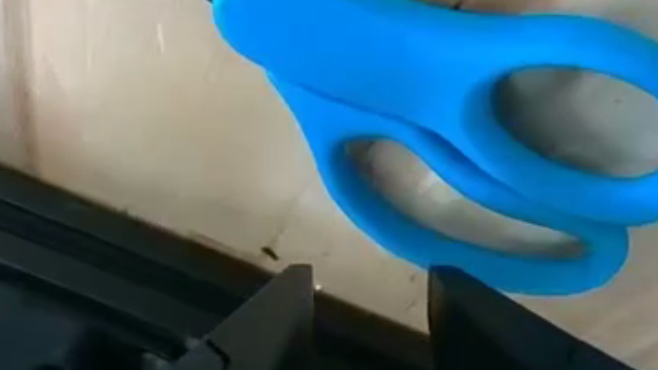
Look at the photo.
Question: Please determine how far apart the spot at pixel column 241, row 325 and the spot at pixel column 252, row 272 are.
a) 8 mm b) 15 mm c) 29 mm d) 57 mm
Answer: d)

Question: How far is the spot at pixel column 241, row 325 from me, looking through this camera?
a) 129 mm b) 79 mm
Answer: b)

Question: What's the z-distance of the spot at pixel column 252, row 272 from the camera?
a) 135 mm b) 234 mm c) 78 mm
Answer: a)

